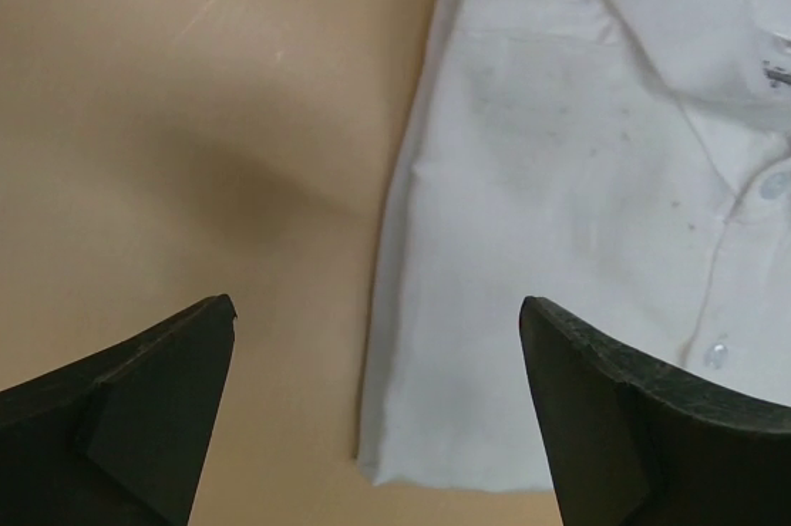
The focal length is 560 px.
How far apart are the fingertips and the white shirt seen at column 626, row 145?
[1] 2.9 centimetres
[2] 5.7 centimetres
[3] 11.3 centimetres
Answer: 3
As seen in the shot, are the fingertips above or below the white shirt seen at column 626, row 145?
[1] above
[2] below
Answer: 2
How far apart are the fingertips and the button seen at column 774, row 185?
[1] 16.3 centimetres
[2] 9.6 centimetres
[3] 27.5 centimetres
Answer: 1
